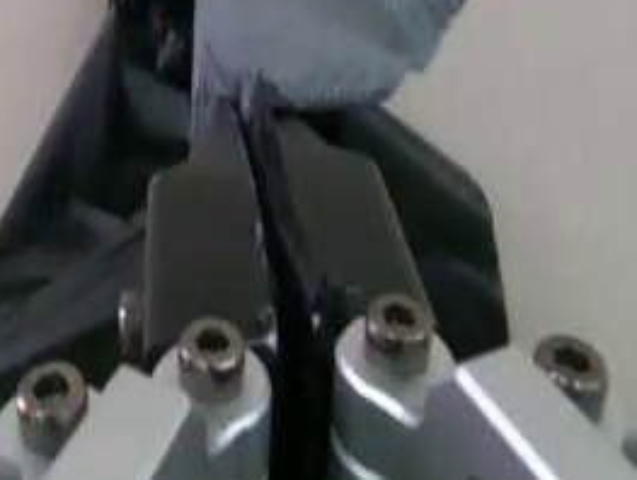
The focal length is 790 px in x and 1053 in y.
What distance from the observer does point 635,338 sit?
0.433m

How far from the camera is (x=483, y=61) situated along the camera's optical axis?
40.0cm

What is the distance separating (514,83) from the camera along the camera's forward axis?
40.1 centimetres

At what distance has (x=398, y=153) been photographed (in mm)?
399

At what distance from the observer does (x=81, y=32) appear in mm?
425

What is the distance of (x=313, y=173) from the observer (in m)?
0.123

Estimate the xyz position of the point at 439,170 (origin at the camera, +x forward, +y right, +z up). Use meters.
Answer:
(0.406, 0.057, 0.026)

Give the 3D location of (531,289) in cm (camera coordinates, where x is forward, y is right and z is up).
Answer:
(43.5, 10.5, -1.8)

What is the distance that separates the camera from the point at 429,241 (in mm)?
408

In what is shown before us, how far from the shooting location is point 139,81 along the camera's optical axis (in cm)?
39.8

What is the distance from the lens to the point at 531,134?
1.339ft
